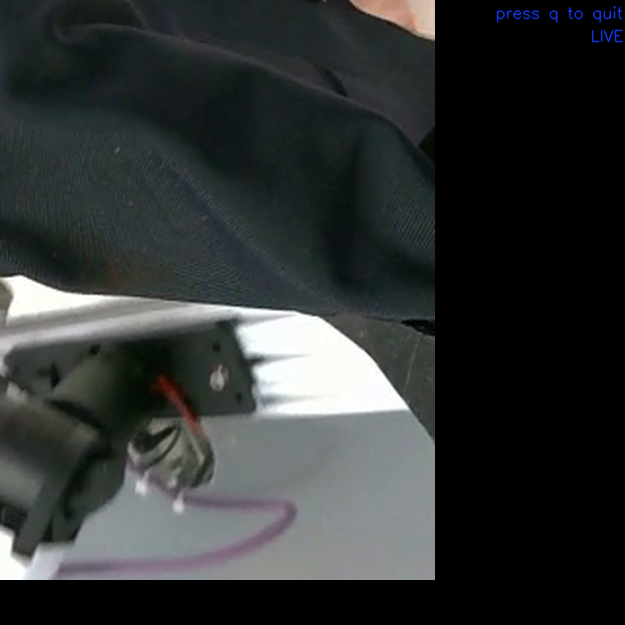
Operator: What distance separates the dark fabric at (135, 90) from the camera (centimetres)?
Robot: 8.4
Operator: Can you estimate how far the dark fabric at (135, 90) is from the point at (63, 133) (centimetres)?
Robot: 0.9
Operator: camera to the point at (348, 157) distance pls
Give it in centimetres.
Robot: 8.4
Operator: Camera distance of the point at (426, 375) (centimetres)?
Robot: 8.7
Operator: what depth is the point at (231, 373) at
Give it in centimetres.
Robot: 50.5
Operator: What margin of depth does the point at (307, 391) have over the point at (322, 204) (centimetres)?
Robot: 41.5
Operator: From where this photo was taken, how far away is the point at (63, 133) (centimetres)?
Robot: 8.3
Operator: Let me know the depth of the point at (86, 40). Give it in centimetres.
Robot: 8.6
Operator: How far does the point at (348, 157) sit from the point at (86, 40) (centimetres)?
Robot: 3.3
